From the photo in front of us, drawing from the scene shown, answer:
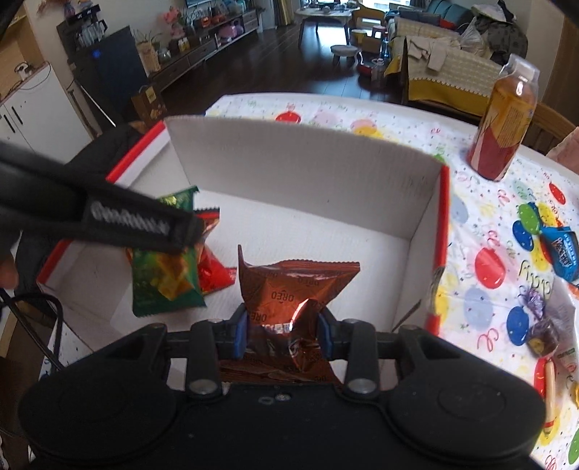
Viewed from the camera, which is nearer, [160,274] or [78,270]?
[160,274]

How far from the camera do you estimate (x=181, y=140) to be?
26.4 cm

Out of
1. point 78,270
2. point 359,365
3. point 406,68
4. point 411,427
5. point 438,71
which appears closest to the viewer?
point 411,427

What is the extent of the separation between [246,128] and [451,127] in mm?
362

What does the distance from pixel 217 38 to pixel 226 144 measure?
132.17 inches

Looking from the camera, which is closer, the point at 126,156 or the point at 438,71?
the point at 126,156

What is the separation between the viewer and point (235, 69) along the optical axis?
2.33 m

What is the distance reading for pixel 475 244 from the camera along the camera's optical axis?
0.816 ft

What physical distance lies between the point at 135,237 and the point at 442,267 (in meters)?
0.15

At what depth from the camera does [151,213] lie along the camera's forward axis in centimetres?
8.3

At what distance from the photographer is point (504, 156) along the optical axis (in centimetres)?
25.5

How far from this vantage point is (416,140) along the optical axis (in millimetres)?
347

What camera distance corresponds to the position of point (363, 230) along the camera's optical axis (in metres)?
0.27

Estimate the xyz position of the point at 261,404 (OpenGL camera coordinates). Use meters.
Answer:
(-0.005, -0.035, -0.051)

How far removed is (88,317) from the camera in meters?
0.20

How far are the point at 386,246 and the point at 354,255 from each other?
1.41 inches

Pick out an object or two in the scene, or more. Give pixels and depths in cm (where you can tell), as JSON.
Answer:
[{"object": "brown Oreo packet", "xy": [293, 286], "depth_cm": 13.6}, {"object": "blue packet", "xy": [561, 249]}, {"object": "juice bottle", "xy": [507, 119]}, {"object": "red-orange snack bag", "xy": [210, 260], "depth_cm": 24.4}]

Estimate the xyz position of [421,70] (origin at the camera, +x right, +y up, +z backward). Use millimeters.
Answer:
(875, 1120, -1282)
